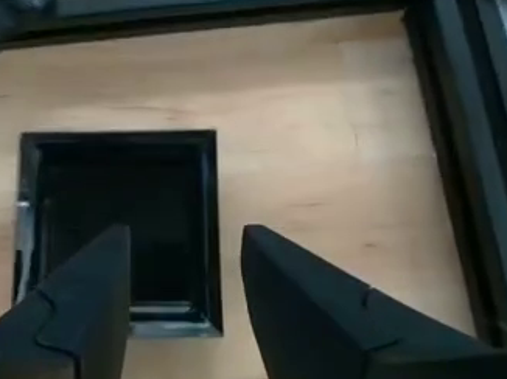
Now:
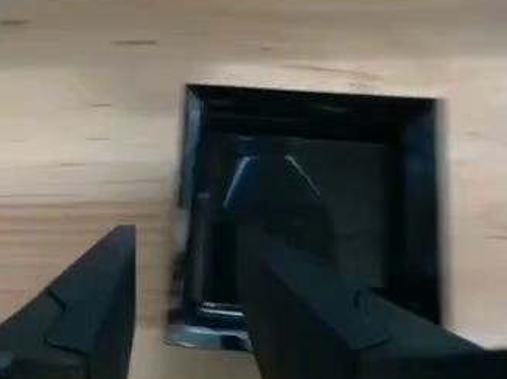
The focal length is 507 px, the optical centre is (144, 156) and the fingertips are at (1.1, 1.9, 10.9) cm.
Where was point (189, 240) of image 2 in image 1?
[33, 255]
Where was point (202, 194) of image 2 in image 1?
[42, 220]
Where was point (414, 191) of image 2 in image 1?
[204, 203]
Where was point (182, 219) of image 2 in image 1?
[28, 241]
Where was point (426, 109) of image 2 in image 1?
[210, 138]
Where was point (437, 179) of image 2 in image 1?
[218, 193]
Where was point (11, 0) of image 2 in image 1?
out of view
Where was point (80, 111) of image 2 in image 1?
out of view
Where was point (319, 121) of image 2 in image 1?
[131, 153]
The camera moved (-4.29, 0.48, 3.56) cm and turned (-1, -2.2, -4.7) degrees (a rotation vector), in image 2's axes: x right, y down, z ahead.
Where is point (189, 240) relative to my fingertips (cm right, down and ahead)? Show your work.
Match in image 1: (33, 255)
Lens distortion: small
With the camera's turn undone = (33, 255) rotated by (1, 2.2, 4.7) degrees = (46, 237)
Disparity in x = 46 - 189 = -143 px
Pixels from centre = 46 - 144 = -98 px
Depth = (focal length * move right - pixels from centre * move ahead) / disparity = (507 * (-4.29) - (-98) * 3.56) / (-143) = (-2175.03 - (-348.88)) / (-143) = -1826.15 / (-143) = 12.8 cm
Right of the camera = (x - centre x) * depth / focal length = (189 - 144) * 12.8 / 507 = 1.1 cm
Down from the camera = (y - centre y) * depth / focal length = (240 - 156) * 12.8 / 507 = 2.1 cm
From the fingertips = (right, down, depth) - fingertips = (1.1, 2.1, 12.8) - (1.1, 1.9, 10.9) = (0.0, 0.2, 1.9) cm
Between the fingers? no
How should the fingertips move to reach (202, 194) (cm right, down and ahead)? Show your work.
Match in image 1: (42, 220)
Lens distortion: small
With the camera's turn undone = (42, 220) rotated by (1, 2.2, 4.7) degrees = (58, 203)
Disparity in x = 58 - 202 = -144 px
Pixels from centre = 58 - 144 = -86 px
Depth = (focal length * move right - pixels from centre * move ahead) / disparity = (507 * (-4.29) - (-86) * 3.56) / (-144) = (-2175.03 - (-306.16)) / (-144) = -1868.87 / (-144) = 13.0 cm
Right of the camera = (x - centre x) * depth / focal length = (202 - 144) * 13.0 / 507 = 1.5 cm
Down from the camera = (y - centre y) * depth / focal length = (194 - 156) * 13.0 / 507 = 1.0 cm
From the fingertips = (right, down, depth) - fingertips = (1.5, 1.0, 13.0) - (1.1, 1.9, 10.9) = (0.4, -0.9, 2.1) cm
Between the fingers? no
